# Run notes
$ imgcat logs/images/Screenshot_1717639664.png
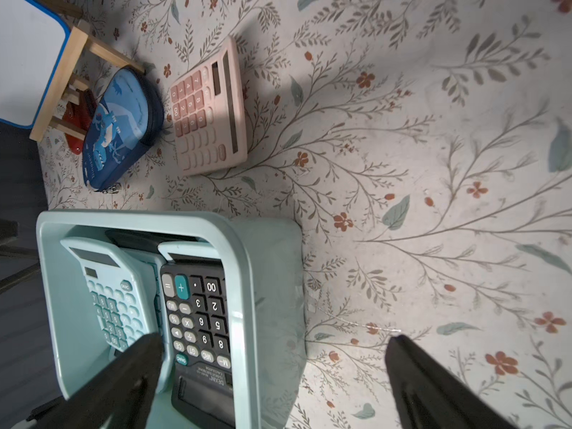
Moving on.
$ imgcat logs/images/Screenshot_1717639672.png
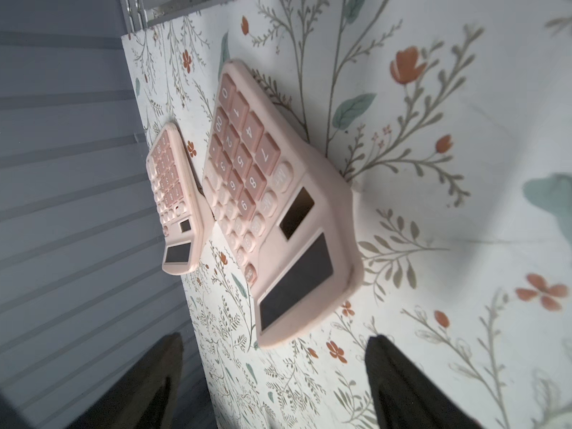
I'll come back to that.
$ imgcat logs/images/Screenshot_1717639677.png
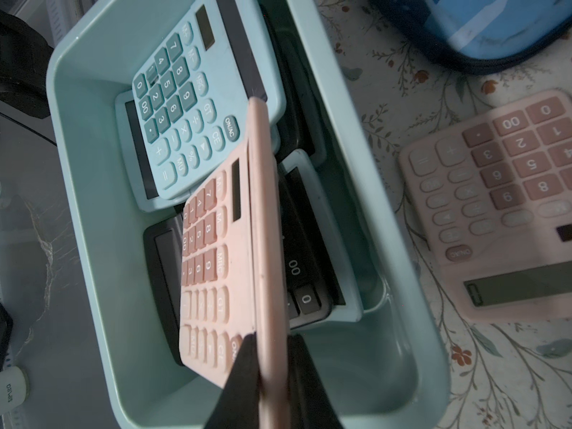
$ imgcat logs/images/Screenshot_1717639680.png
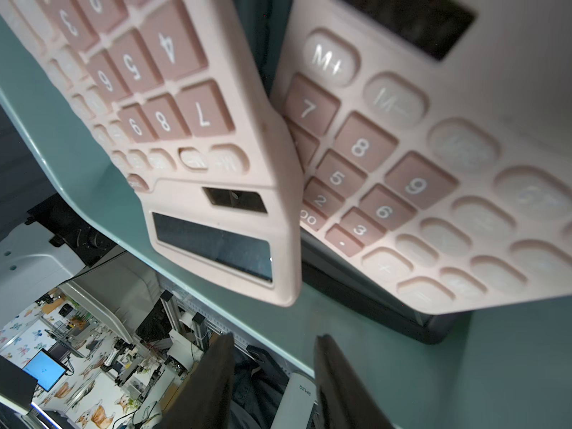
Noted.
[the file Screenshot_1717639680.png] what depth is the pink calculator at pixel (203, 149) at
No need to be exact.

87 mm from the camera.

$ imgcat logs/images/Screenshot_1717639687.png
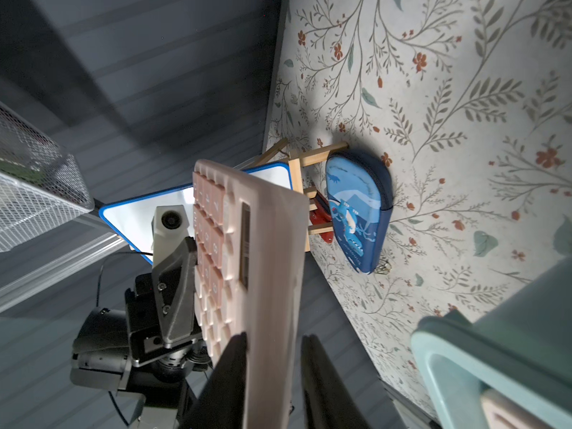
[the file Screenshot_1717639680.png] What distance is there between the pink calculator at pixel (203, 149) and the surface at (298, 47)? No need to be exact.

Best guess: 45 mm.

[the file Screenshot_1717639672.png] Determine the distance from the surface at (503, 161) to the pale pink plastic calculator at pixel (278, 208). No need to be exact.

About 95 mm apart.

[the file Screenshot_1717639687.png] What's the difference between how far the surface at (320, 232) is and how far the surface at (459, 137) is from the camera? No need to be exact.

Around 272 mm, I think.

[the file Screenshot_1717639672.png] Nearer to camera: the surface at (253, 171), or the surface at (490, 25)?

The surface at (490, 25) sits closer.

